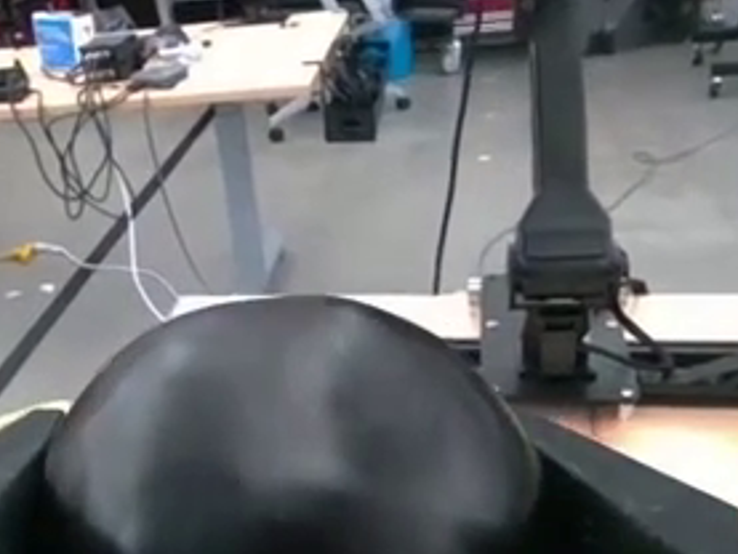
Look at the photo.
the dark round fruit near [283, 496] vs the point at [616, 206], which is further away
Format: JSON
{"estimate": "point at [616, 206]"}
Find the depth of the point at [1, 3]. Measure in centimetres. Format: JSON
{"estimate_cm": 250.9}
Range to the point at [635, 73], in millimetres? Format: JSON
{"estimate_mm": 4252}
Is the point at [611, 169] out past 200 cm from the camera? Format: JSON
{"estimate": true}
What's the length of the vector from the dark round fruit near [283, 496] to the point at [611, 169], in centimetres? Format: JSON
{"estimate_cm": 342.8}
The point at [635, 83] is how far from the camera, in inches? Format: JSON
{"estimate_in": 163.2}
